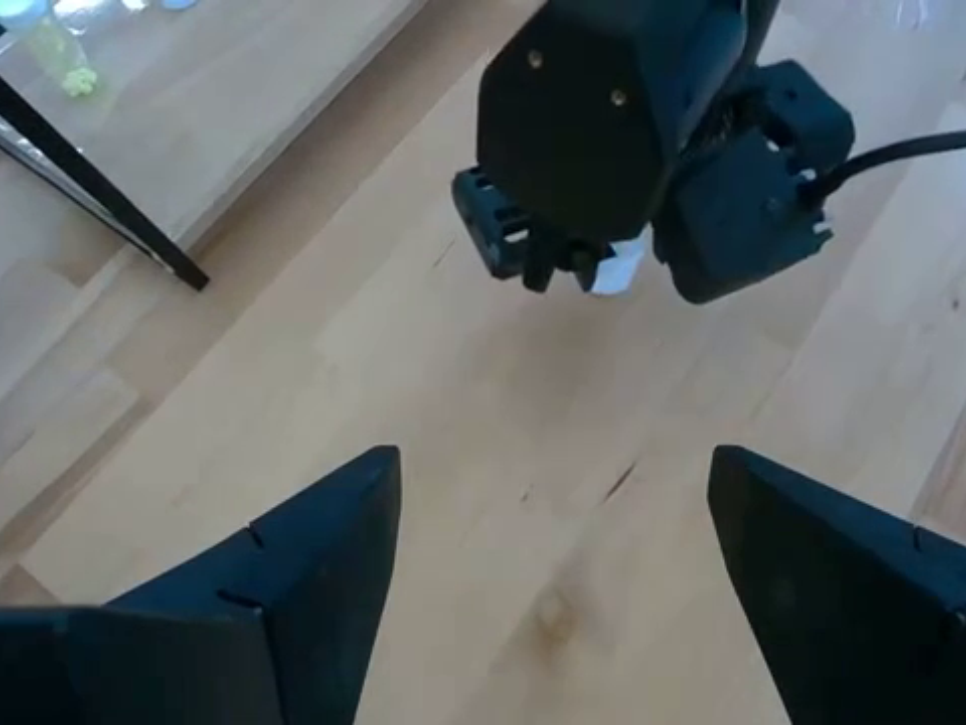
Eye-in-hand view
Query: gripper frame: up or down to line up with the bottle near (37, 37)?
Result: up
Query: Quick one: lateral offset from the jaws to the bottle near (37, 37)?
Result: left: 10.2in
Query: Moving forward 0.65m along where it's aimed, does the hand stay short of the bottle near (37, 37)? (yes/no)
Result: no
